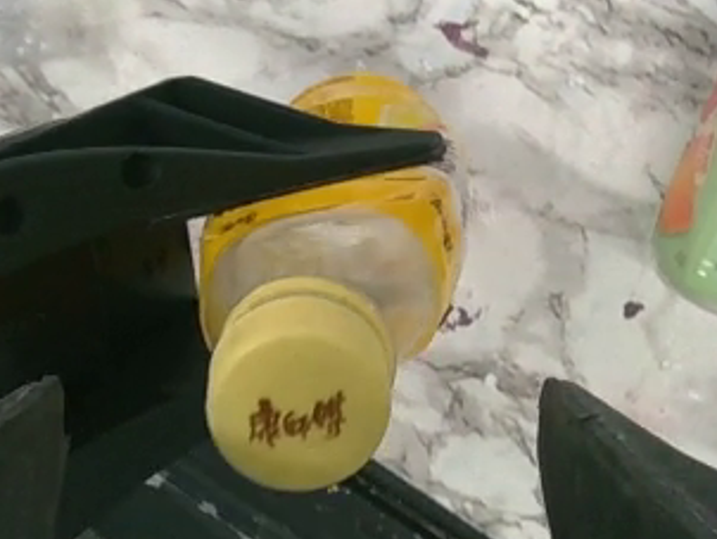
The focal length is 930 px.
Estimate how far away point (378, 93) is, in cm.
29.5
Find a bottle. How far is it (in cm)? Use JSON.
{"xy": [388, 262], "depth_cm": 18.9}
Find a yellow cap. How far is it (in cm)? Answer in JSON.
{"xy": [305, 359], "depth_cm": 14.4}
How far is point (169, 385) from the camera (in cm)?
22.7
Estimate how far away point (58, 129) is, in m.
0.212
